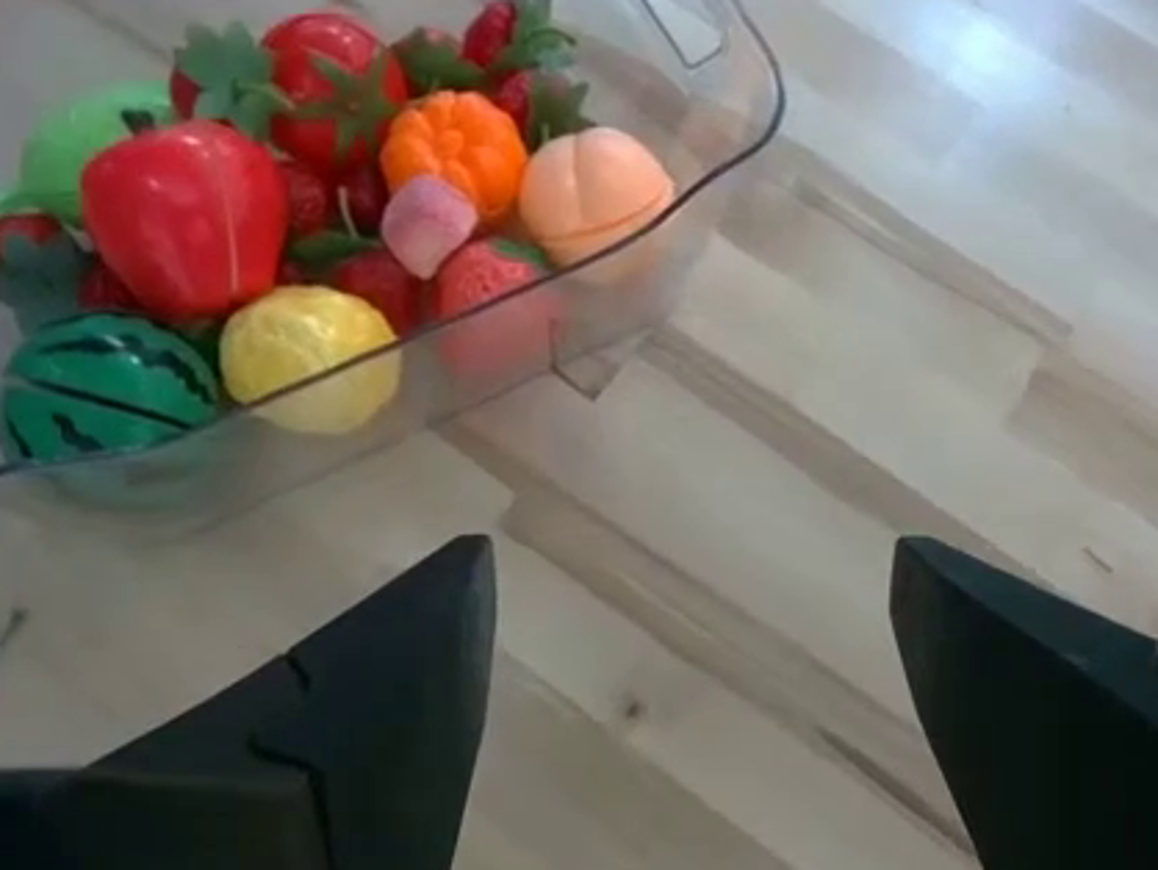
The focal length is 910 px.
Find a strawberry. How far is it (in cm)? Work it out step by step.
Location: (516, 40)
Edge pixels: (464, 39), (552, 27)
Size in pixels = √((552 - 464)² + (39 - 27)²) = 89 px
Actual size ≈ 3.5 cm
Distance from the camera = focal length · actual size / size in pixels = 910 · 3.5 / 89 = 35.8 cm
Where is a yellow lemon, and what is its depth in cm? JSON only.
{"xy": [308, 328], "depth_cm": 27.6}
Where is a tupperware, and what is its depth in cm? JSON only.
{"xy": [37, 12], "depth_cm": 36.7}
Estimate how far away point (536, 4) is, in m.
0.355
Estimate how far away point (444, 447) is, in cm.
31.6
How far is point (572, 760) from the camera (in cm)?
28.3
